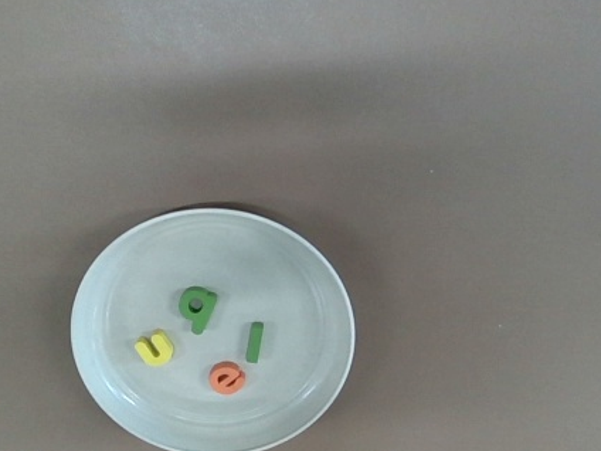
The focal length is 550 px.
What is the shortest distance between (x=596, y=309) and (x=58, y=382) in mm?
411

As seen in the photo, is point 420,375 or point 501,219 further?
point 420,375

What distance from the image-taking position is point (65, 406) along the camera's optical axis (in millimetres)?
411

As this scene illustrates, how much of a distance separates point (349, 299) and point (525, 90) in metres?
0.18

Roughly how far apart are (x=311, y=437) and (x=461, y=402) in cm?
12.3

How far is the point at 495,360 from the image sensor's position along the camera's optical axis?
1.407 ft

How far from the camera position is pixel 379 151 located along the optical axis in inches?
14.65

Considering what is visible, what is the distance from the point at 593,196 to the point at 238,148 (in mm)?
243

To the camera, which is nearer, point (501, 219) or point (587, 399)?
point (501, 219)

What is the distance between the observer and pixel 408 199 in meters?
0.38

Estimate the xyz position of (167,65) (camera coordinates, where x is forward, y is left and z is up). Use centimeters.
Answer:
(34.4, 8.3, 9.9)

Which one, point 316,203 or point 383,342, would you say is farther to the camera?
point 383,342

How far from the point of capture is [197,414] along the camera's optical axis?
0.41 meters

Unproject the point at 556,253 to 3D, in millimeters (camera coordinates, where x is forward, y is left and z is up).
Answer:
(405, -180, -20)

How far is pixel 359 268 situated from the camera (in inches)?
15.61

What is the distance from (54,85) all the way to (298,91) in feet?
0.51

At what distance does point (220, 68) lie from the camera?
34.8 centimetres

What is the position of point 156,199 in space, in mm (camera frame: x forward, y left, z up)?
(368, 98, 18)

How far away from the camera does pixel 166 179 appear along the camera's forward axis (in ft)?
1.20

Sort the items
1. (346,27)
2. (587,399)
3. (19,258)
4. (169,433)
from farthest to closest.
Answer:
(587,399) → (169,433) → (19,258) → (346,27)

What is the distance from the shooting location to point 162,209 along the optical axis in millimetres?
370

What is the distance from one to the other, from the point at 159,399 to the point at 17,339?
117mm

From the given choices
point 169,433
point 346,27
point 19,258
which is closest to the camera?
point 346,27
